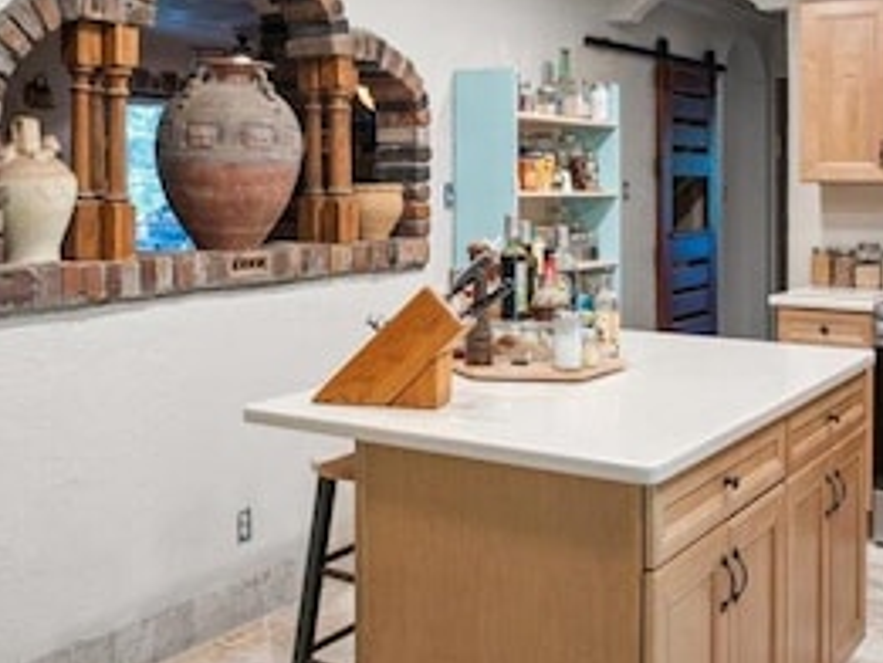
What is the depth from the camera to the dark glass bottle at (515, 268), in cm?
298.8
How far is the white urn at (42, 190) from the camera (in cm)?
309.6
